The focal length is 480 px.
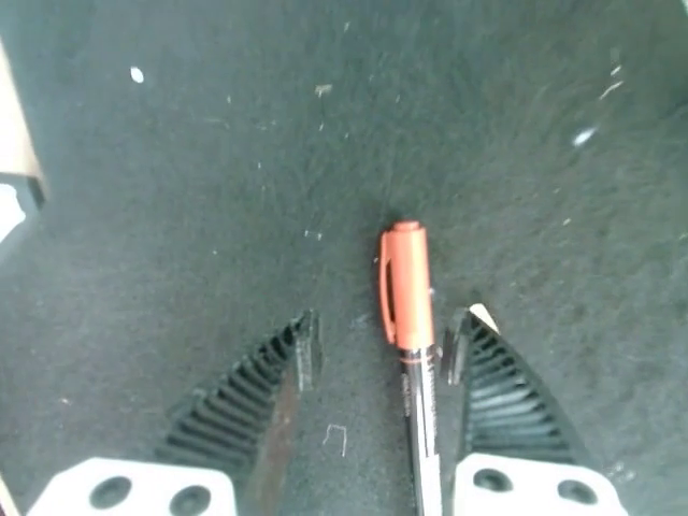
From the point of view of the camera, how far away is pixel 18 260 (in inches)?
6.13

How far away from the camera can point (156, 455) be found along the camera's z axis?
86 mm

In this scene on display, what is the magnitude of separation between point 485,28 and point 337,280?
99mm

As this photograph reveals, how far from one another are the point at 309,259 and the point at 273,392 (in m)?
0.071

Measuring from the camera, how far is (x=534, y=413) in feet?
0.309

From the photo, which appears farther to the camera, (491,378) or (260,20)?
(260,20)

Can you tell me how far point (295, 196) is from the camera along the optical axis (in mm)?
164

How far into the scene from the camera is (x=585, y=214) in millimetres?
176

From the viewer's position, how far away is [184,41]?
153 mm

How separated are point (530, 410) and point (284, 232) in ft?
0.325

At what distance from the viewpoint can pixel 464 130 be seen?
16.8cm

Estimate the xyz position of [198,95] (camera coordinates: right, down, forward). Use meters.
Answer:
(-0.050, -0.052, 0.155)

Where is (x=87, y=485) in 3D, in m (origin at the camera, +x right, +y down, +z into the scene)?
(-0.040, 0.034, 0.073)

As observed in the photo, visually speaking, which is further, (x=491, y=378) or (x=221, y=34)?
(x=221, y=34)

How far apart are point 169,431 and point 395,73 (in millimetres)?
128

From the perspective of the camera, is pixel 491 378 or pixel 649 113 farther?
pixel 649 113

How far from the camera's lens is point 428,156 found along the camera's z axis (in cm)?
16.7

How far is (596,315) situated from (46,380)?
194mm

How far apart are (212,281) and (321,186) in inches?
1.94

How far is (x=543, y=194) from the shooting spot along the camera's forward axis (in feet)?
0.570

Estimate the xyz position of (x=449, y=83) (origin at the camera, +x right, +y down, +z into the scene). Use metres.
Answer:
(0.032, -0.059, 0.165)
